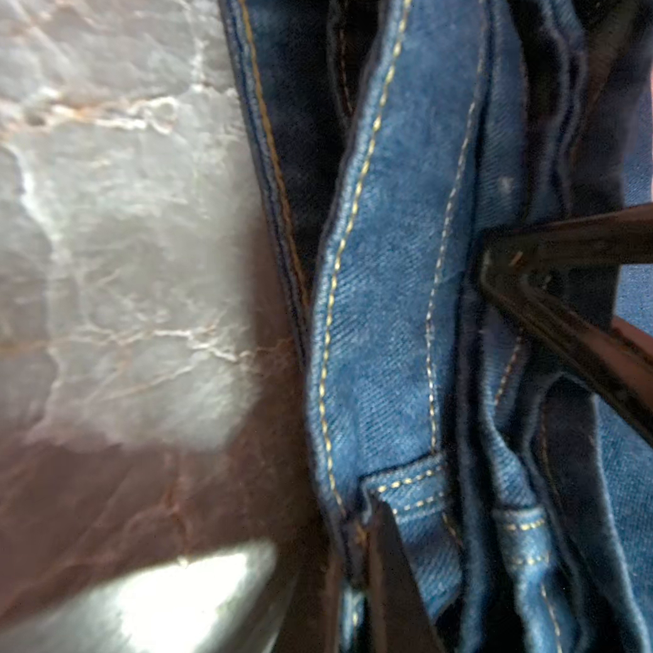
<question>Could you estimate how far the denim near <447, 43> is from the fingertips of the gripper (m)?</question>
<answer>0.098 m.</answer>
